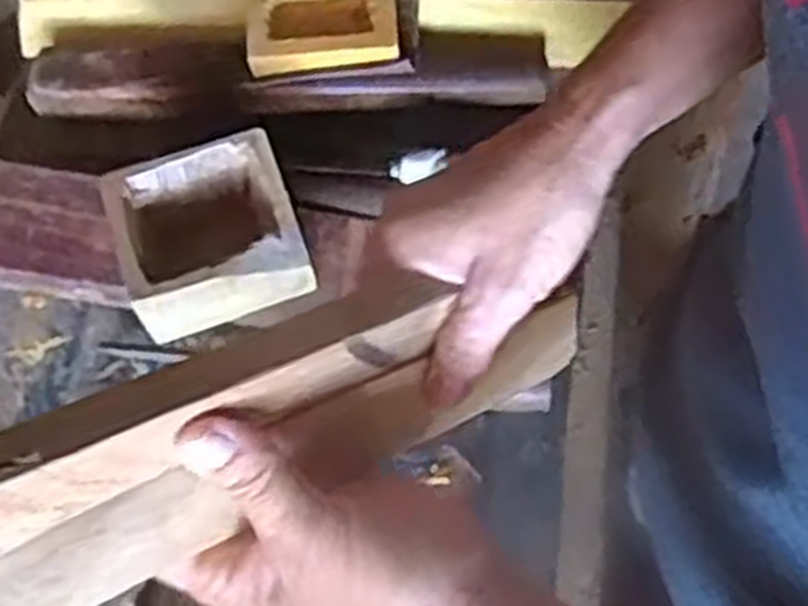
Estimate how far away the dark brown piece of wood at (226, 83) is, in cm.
71.0
